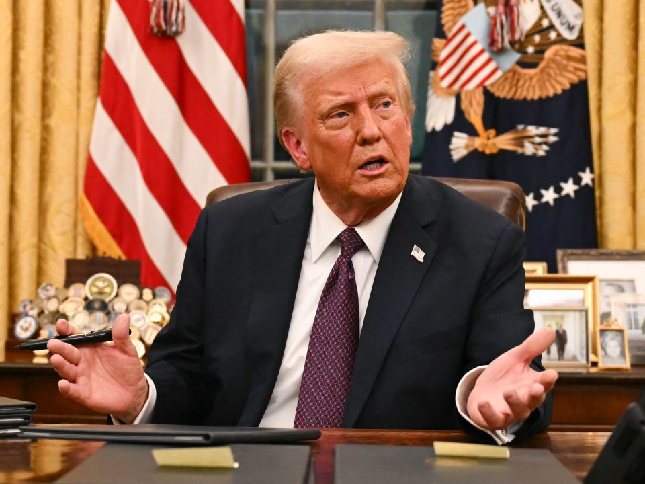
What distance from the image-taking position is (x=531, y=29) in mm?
3178

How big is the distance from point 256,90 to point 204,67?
279mm

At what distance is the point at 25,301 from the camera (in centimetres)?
310

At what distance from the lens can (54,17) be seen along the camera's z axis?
338cm

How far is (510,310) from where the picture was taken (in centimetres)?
178

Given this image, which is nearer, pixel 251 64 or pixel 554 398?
pixel 554 398

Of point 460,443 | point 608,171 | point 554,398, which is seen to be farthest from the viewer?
point 608,171

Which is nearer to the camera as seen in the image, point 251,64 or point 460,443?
point 460,443

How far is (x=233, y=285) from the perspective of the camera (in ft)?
6.36

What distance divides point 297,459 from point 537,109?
7.78 feet

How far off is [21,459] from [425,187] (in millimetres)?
1172

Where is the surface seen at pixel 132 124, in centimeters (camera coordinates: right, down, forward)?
(-70, -44, 335)

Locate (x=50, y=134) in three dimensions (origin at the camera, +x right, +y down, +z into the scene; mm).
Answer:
(-1024, -405, 3398)

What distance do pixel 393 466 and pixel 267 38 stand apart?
2.73 metres

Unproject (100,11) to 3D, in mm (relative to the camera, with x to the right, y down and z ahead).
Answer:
(-831, -864, 3378)

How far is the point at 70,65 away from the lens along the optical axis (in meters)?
3.35

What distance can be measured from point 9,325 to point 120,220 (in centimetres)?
56

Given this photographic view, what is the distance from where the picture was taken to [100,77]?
11.1ft

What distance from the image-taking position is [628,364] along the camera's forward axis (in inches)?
108

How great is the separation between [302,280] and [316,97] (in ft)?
1.39

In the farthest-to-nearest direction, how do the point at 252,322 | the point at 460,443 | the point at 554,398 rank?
1. the point at 554,398
2. the point at 252,322
3. the point at 460,443

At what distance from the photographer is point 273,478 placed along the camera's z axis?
1.00 metres

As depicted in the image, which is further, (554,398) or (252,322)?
(554,398)
